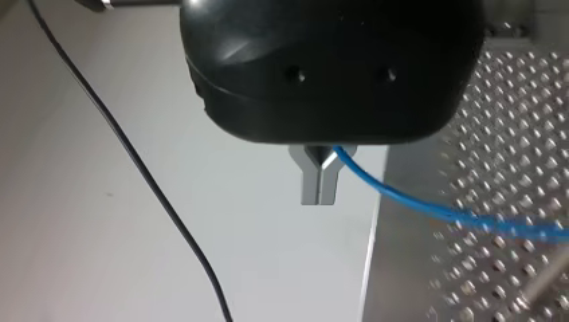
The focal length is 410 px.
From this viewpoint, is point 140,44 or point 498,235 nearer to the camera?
point 498,235

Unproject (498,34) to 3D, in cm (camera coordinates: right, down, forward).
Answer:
(21.9, -14.6, 42.8)

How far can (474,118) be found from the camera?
0.382m

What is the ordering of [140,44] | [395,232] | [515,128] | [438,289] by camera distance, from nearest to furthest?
[438,289], [395,232], [515,128], [140,44]

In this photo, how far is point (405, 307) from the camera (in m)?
0.302

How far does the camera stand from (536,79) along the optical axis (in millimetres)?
392

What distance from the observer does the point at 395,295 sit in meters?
0.309

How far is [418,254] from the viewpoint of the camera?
0.322 m

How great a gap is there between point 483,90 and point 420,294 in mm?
214

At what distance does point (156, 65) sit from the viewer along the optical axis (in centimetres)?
56.4

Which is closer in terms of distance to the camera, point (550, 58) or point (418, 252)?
point (418, 252)

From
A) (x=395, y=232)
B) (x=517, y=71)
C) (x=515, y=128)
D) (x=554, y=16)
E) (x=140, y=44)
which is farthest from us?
(x=140, y=44)

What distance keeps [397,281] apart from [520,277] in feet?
0.283

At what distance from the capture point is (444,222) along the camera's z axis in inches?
13.09

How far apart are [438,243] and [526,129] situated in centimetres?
13.9

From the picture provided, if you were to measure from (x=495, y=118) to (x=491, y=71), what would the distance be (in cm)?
6.0

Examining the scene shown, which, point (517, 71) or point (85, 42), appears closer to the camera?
point (517, 71)

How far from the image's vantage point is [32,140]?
0.533 meters

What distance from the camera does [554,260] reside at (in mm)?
232

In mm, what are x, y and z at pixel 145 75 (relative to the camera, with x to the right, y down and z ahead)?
(-195, -133, 555)

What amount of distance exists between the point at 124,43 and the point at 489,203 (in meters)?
0.534

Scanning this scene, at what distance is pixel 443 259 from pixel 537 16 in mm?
300

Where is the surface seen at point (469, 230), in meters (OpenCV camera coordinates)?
(0.143, 0.045, 0.325)
